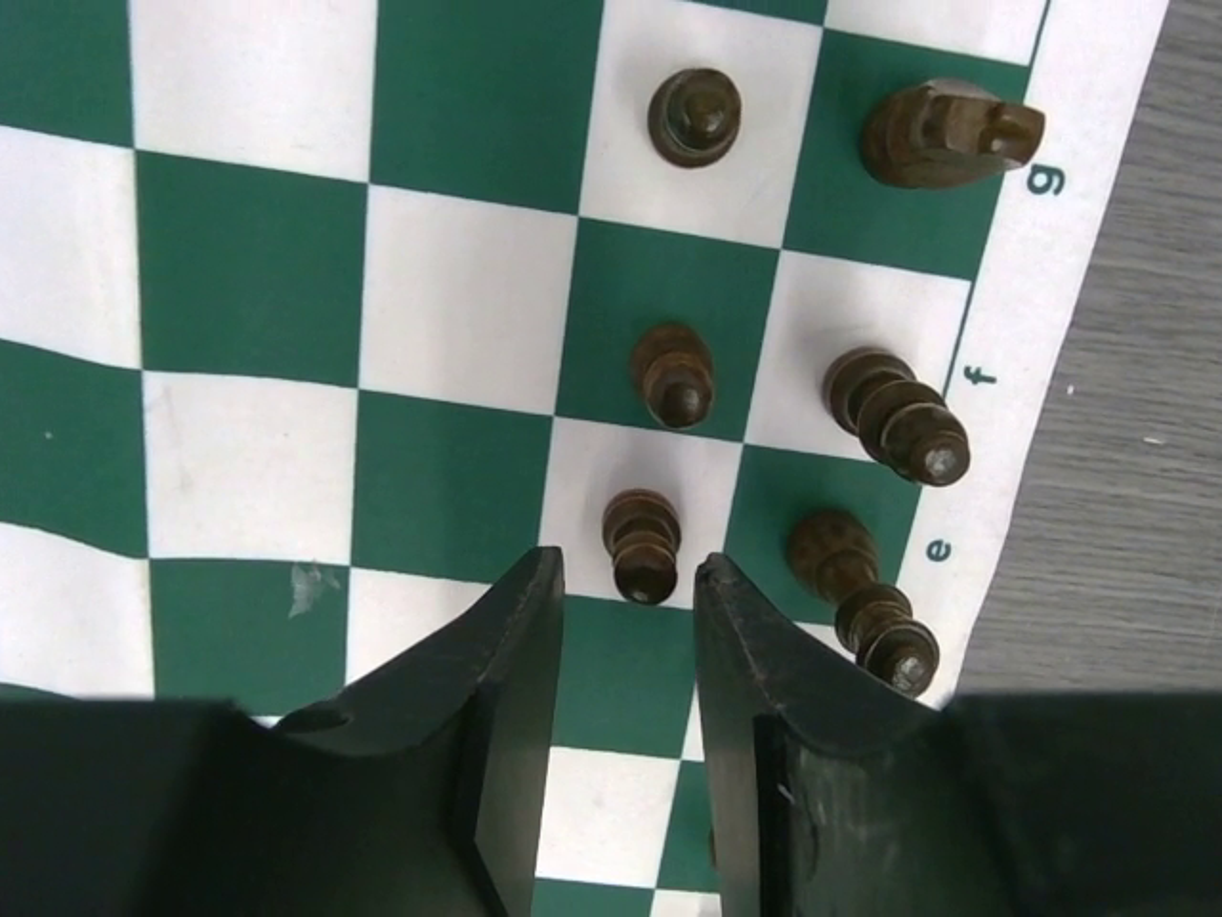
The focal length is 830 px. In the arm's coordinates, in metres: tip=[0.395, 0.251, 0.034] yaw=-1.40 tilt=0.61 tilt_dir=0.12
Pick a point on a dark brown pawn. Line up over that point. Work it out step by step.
Dark brown pawn: at (640, 516)
Where the gripper would land: (622, 568)
Error right in the picture ≈ 0.003 m
Error up in the picture ≈ 0.008 m
Picture right, in the arm's axes = (cos(yaw), sin(yaw)) = (cos(-1.40), sin(-1.40)) = (0.170, -0.985)
Picture up, in the arm's axes = (-sin(yaw), cos(yaw)) = (0.985, 0.170)
Move = error right × picture right + error up × picture up = 0.003 × (0.170, -0.985) + 0.008 × (0.985, 0.170) = (0.008, -0.002) m
Goal = tip + move = (0.395, 0.251) + (0.008, -0.002) = (0.403, 0.249) m
Distance to move = √(0.008² + (-0.002)²) = 0.008 m
Lined up already (within 0.02 m)? 0.008 < 0.02, so yes
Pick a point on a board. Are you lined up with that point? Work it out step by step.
Board: at (270, 247)
Where the gripper would land: (622, 568)
Error right in the picture ≈ -0.061 m
Error up in the picture ≈ 0.056 m
Picture right, in the arm's axes = (cos(yaw), sin(yaw)) = (cos(-1.40), sin(-1.40)) = (0.170, -0.985)
Picture up, in the arm's axes = (-sin(yaw), cos(yaw)) = (0.985, 0.170)
Move = error right × picture right + error up × picture up = -0.061 × (0.170, -0.985) + 0.056 × (0.985, 0.170) = (0.045, 0.070) m
Goal = tip + move = (0.395, 0.251) + (0.045, 0.070) = (0.440, 0.321) m
Distance to move = √(0.045² + 0.070²) = 0.083 m
Lined up (within 0.02 m)? 0.083 ≥ 0.02, so no
